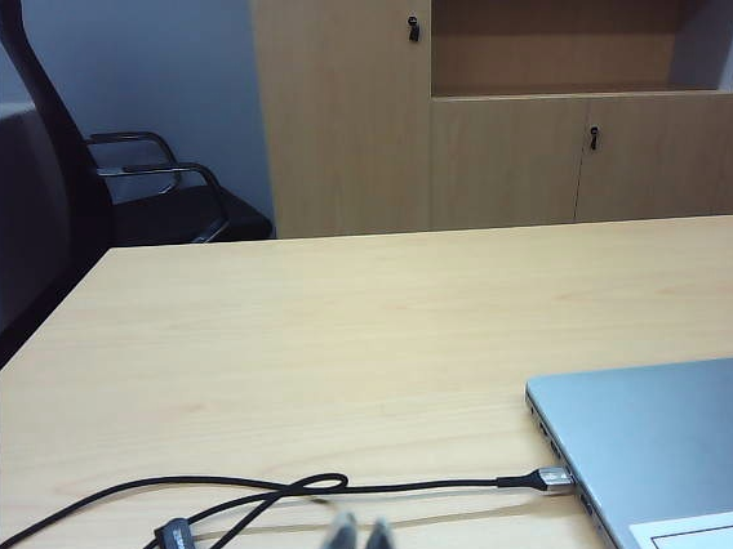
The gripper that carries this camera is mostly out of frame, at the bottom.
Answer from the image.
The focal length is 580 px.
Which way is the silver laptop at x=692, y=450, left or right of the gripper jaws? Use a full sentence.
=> For alignment with the silver laptop at x=692, y=450, the direction of travel is right.
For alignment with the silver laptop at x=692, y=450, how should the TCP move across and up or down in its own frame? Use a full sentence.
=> The sideways and vertical offset from the gripper's axis to the silver laptop at x=692, y=450 is 160 mm right and 148 mm down.
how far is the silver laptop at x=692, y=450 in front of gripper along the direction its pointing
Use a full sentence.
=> The silver laptop at x=692, y=450 lies ahead of the gripper tips, along the gripper axis, by 186 mm.
